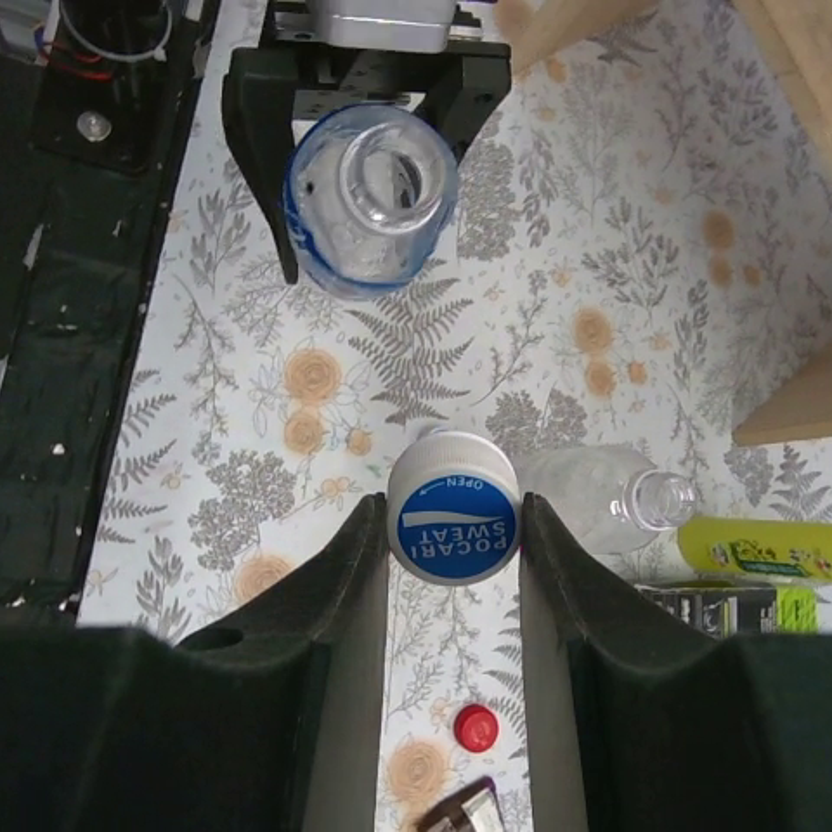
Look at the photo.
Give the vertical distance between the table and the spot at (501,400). Approximately 0.0 centimetres.
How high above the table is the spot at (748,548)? Approximately 7.8 centimetres.
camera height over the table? Approximately 48.3 centimetres.
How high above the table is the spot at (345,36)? Approximately 29.8 centimetres.
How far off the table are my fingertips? Approximately 34.3 centimetres.
